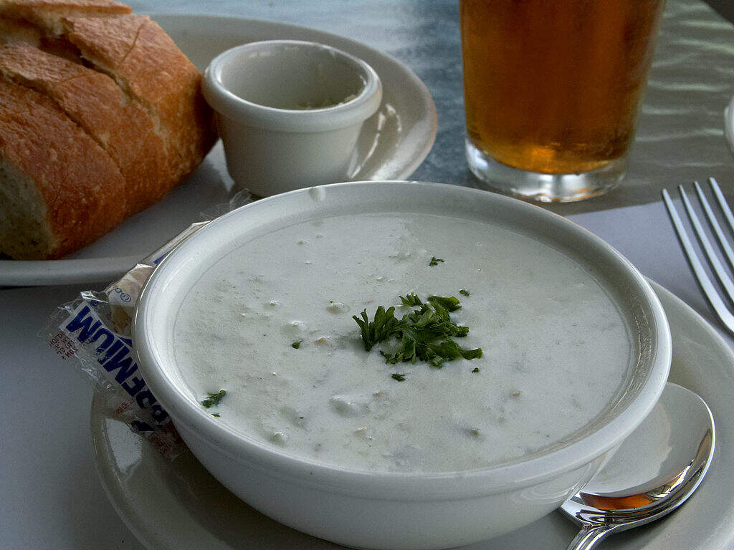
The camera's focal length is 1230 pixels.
- Need to know the nearer one: the white ramekin at column 289, row 112 or the cracker packet.
[A] the cracker packet [B] the white ramekin
- [A]
- Can you tell how far the bowl rim at column 407, row 481 is from the camera?
[A] 12.6 cm [B] 26.3 cm
- [B]
- Where along the depth axis is the clam chowder soup, counting from the camera?
[A] 116.4 cm [B] 59.7 cm [C] 30.6 cm [D] 15.7 cm
- [C]
